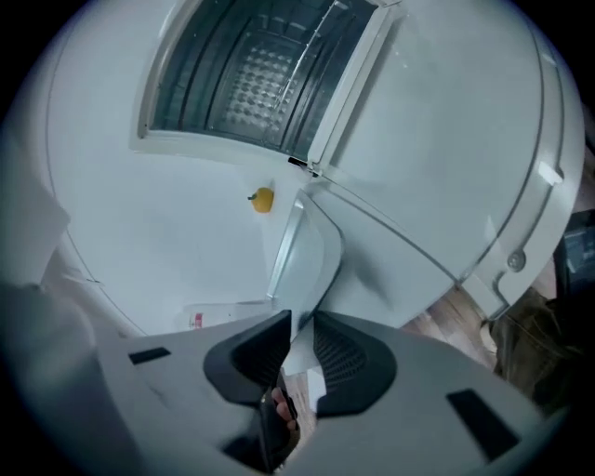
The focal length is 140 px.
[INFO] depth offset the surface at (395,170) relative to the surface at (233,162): -5 cm
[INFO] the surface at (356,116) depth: 13 cm
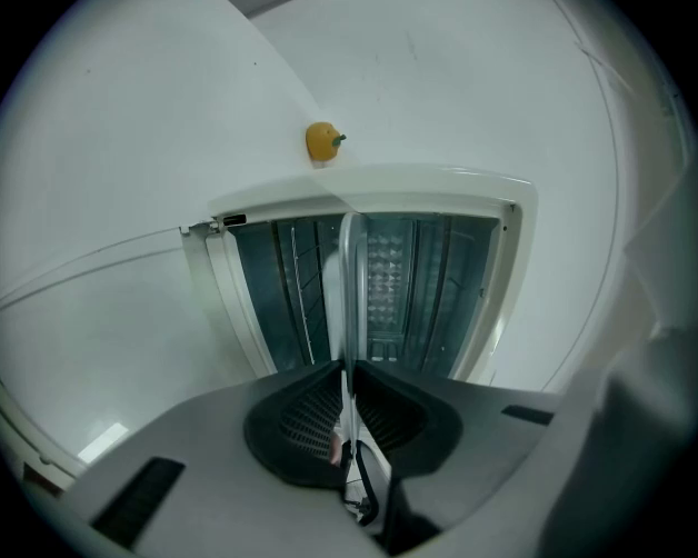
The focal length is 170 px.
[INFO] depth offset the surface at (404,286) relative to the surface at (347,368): 28 cm
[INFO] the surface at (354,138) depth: 39 cm
